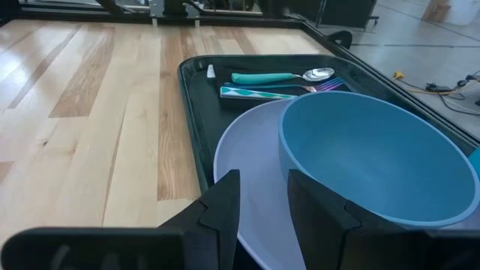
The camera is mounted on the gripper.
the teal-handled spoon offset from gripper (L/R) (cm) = right: 5.3
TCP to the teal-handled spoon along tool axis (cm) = 34.4
